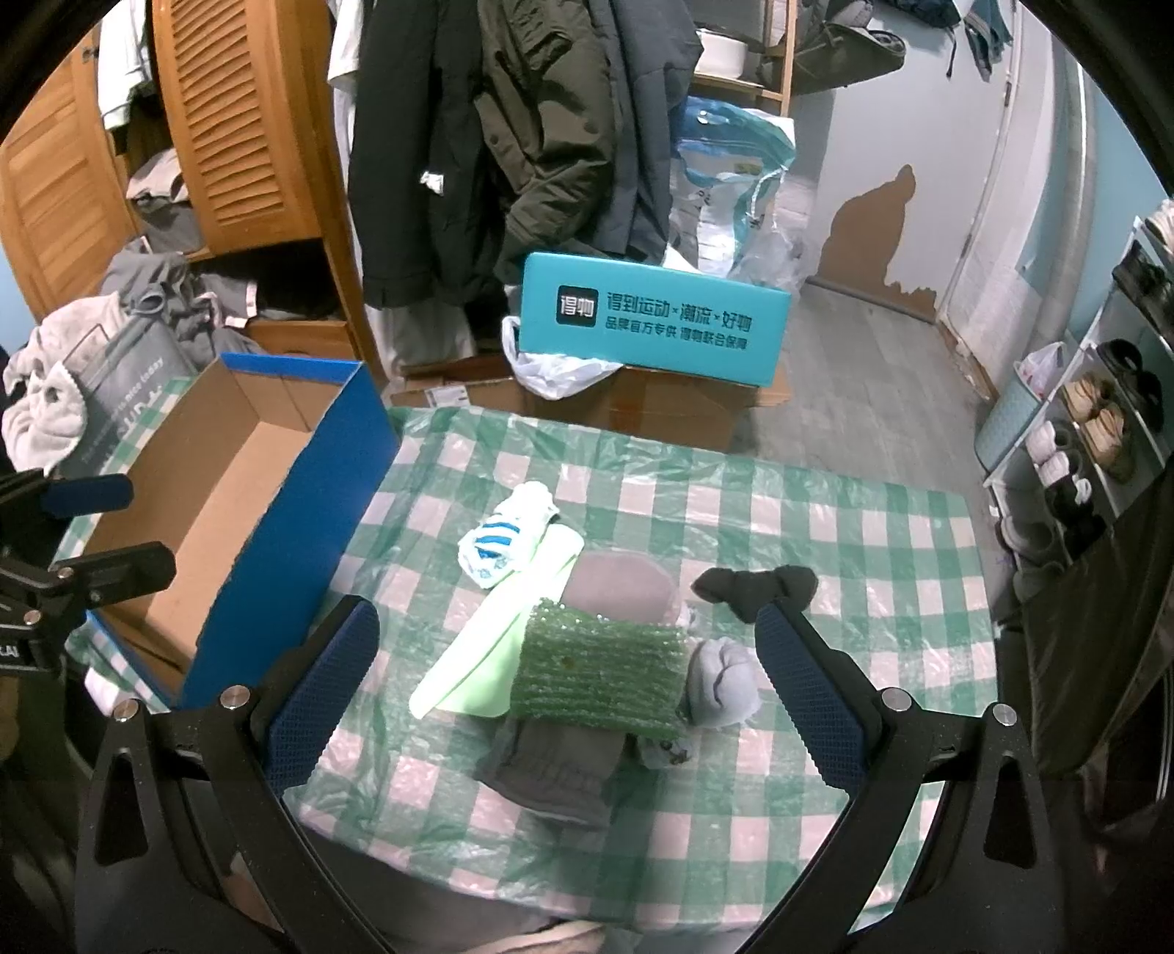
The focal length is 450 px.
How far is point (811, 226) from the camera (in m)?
1.238
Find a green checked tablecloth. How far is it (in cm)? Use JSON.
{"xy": [844, 514], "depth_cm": 37.2}
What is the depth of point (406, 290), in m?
0.614
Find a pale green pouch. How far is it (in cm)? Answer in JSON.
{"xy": [478, 668], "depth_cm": 30.3}
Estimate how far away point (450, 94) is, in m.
0.433
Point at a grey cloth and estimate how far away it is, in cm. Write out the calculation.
Pixel: (624, 580)
Endpoints: (571, 572), (679, 601)
Apparent size = sqrt((679 - 571)^2 + (601 - 572)^2) = 112 px
Physical size ≈ 8.2 cm
Distance from the camera = focal length * physical size / apparent size = 450 * 8.2 / 112 = 32.9 cm
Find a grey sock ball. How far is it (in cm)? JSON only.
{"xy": [723, 683], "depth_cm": 26.1}
